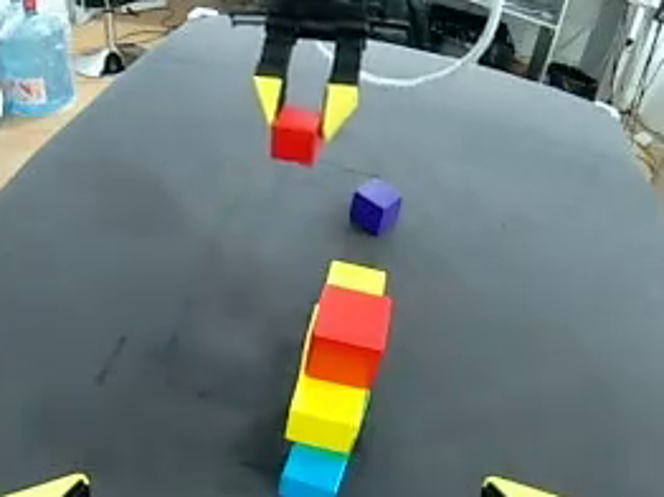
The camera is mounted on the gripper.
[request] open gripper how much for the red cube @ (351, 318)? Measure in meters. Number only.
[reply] 0.030
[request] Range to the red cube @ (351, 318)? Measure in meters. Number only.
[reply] 0.223
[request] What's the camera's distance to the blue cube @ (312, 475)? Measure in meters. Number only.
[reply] 0.264
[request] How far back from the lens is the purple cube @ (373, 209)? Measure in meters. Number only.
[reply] 0.423
